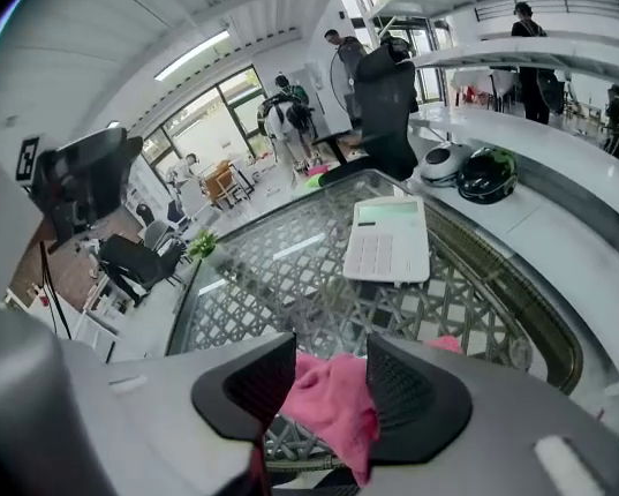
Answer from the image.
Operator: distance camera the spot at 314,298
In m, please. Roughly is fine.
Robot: Roughly 0.27 m.
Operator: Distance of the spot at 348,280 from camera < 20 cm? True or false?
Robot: False.
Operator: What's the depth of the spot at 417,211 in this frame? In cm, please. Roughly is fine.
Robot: It's about 24 cm away.
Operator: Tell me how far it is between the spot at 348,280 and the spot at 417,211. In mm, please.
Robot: Estimated: 158 mm.
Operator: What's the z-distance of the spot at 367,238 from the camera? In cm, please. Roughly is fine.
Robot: 27 cm from the camera.
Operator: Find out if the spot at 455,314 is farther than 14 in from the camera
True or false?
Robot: False.
